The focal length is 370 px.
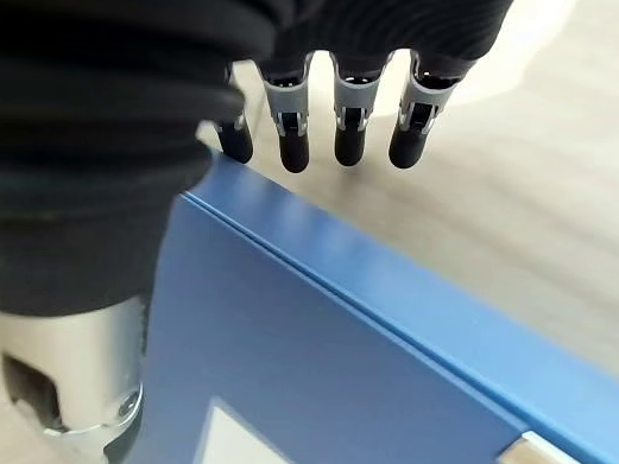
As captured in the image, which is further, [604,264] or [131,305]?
[604,264]

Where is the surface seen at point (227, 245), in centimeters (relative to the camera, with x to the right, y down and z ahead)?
(-2.5, 0.4, 11.0)

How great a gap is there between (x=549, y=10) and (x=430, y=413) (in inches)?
7.94

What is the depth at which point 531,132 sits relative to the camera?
210mm

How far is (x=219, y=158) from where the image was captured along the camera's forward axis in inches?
6.37

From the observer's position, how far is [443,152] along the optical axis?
23.2cm

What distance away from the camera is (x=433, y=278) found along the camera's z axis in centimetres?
13.6

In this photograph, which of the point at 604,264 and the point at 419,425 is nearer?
the point at 419,425

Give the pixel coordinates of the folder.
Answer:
[386, 377]

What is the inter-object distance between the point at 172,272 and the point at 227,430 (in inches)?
2.59

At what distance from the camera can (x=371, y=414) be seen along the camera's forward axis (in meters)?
0.100

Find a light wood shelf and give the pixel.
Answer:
(574, 175)

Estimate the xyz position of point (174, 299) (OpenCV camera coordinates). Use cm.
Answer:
(-4.9, 2.5, 13.1)

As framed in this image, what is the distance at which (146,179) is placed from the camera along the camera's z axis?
0.051m

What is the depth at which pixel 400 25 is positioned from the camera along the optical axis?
89mm

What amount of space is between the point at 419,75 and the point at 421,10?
57mm

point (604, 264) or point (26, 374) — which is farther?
point (604, 264)

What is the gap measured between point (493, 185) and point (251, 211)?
0.522 feet

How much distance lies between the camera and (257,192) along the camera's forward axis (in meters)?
0.144
